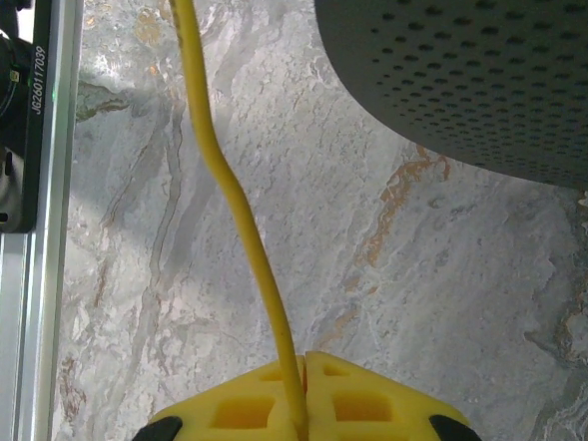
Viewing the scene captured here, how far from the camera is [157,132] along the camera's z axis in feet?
0.734

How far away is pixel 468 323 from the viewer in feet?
0.518

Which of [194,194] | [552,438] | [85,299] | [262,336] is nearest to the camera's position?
[552,438]

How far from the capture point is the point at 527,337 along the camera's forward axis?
15.0 cm

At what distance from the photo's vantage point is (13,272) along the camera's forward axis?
0.259 meters

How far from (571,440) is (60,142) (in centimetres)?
30.7

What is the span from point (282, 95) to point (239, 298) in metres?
0.105

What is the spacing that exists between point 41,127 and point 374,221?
226 millimetres

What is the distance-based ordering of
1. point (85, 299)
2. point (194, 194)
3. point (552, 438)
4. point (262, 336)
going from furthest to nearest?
1. point (85, 299)
2. point (194, 194)
3. point (262, 336)
4. point (552, 438)

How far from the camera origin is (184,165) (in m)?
0.215

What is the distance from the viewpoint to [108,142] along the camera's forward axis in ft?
0.777

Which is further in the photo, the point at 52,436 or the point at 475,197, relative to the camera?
the point at 52,436

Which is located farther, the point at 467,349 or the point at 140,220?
the point at 140,220

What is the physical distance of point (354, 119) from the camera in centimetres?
18.2

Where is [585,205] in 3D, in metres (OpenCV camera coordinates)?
(0.112, -0.006, 0.147)

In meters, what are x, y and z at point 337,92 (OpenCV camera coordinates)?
(0.021, -0.061, 0.186)

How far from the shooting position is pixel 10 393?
0.251m

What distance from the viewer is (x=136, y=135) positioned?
0.751ft

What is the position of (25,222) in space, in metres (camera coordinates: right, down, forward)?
(-0.173, 0.002, 0.251)

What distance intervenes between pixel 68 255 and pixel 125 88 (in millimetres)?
108

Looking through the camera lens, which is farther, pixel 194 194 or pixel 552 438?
pixel 194 194

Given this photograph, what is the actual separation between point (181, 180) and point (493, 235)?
157mm

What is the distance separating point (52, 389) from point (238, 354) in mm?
133
